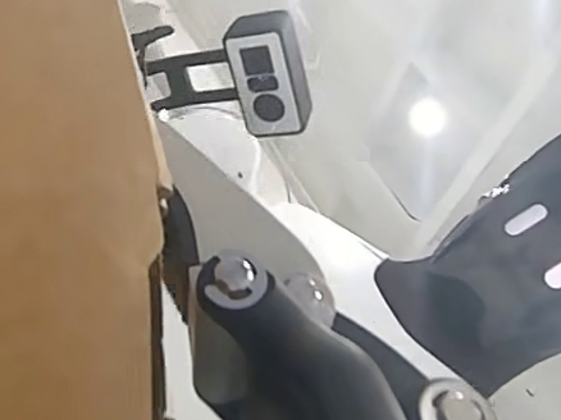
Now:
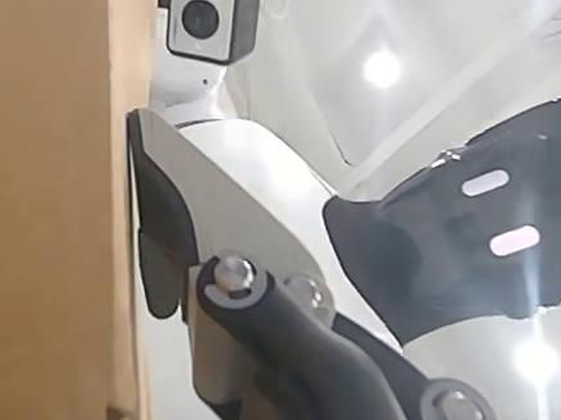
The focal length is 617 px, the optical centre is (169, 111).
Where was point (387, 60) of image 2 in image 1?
[430, 107]
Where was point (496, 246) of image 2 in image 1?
[550, 279]
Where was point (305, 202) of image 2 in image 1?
[354, 269]
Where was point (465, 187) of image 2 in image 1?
[508, 227]
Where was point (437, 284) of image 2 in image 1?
[506, 328]
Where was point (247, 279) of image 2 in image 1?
on the gripper
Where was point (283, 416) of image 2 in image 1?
on the gripper
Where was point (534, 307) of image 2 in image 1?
out of view
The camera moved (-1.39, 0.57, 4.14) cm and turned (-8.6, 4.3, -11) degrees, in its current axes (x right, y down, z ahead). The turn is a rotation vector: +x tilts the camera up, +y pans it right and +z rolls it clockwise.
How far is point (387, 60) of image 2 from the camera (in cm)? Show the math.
Same point in image 1: (430, 107)
Lens distortion: small
Without the rotation = (430, 107) rotated by (8.6, -4.3, 11) degrees = (383, 60)
Parallax in x = 383 − 387 = -4 px, too small to triangulate
Depth ≈ 507.0 cm
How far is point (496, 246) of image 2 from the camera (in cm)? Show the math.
Same point in image 1: (550, 279)
Lens distortion: too large to triangulate
Depth ≈ 48.9 cm
